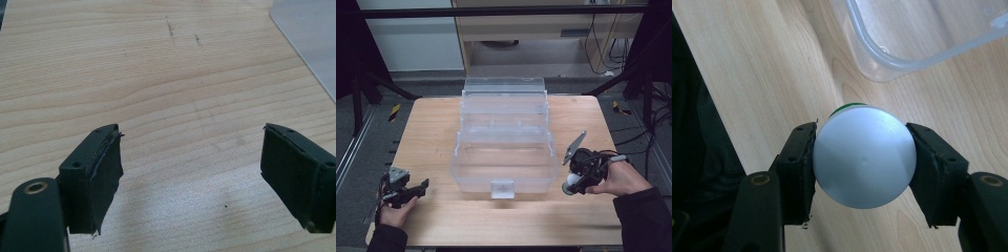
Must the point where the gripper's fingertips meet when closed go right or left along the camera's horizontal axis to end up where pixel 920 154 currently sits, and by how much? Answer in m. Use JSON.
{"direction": "right", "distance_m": 0.021}

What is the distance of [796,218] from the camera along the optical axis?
0.077m

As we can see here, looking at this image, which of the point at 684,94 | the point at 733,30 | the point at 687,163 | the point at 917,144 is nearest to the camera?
the point at 917,144

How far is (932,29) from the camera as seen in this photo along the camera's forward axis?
0.769ft

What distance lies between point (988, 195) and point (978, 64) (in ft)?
0.728

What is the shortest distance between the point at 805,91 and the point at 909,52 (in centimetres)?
11.5

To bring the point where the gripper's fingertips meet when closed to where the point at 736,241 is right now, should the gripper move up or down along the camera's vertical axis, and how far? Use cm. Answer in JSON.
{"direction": "down", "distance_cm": 1.8}

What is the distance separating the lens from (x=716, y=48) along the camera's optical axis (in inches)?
9.25

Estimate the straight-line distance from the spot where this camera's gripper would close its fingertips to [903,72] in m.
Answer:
0.149

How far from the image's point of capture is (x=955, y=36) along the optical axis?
0.235 metres

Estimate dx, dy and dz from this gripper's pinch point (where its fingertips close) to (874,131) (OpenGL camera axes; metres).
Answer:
(0.003, 0.004, 0.028)

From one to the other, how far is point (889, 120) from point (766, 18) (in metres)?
0.206

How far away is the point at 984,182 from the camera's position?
65 mm

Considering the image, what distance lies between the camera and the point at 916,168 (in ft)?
0.290

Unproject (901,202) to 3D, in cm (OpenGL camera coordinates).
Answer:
(6.5, -8.1, -24.2)

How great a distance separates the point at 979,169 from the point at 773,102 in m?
0.229

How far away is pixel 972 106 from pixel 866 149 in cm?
20.4

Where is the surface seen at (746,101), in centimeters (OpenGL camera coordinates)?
(-9.8, 2.6, -23.7)

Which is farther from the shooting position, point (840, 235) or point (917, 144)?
point (840, 235)

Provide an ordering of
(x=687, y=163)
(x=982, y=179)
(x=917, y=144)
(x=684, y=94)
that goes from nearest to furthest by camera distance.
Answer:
(x=982, y=179) < (x=917, y=144) < (x=684, y=94) < (x=687, y=163)

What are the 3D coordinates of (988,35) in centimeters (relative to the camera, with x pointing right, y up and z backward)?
(15.5, 9.5, -23.5)

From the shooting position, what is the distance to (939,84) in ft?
0.778

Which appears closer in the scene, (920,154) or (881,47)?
(920,154)

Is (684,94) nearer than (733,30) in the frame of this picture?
No

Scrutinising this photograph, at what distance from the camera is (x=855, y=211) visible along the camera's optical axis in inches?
9.54

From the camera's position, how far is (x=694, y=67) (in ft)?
0.984

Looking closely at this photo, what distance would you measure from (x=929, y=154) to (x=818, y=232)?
0.202m
